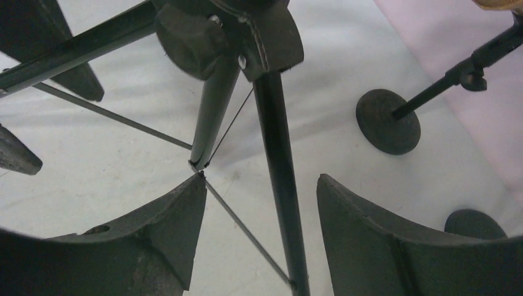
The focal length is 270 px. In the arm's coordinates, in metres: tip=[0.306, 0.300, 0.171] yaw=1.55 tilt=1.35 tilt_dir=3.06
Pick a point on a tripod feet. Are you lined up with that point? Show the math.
Tripod feet: at (393, 135)
Going straight down, the gripper lands at: (260, 178)
Error right in the image ≈ 0.248 m
Error up in the image ≈ 0.140 m
Image right, in the arm's axes = (cos(yaw), sin(yaw)) = (cos(1.55), sin(1.55)) = (0.021, 1.000)
Image up, in the arm's axes = (-sin(yaw), cos(yaw)) = (-1.000, 0.021)
Move = error right × image right + error up × image up = 0.248 × (0.021, 1.000) + 0.140 × (-1.000, 0.021) = (-0.135, 0.251) m
Goal = tip + move = (0.306, 0.300) + (-0.135, 0.251) = (0.171, 0.551) m
Length of the move = √((-0.135)² + 0.251²) = 0.285 m
Lined up (within 0.02 m)? 0.285 ≥ 0.02, so no
